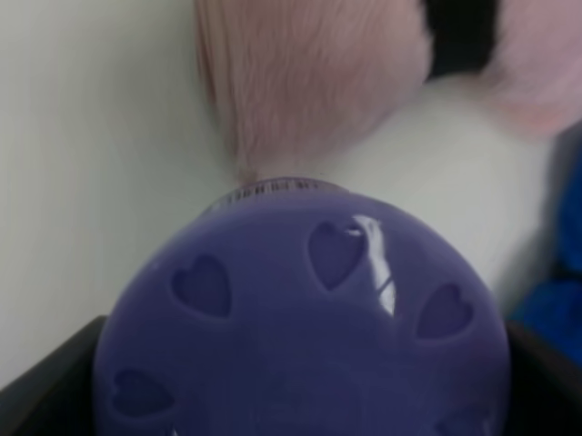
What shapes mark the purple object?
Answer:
Hearts
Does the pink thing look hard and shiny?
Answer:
No, it looks soft and fuzzy.
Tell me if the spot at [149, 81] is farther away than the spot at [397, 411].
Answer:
yes
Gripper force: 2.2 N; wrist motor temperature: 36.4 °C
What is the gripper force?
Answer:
The gripper force is 2.2 N.
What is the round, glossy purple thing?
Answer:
A domed lid or cap
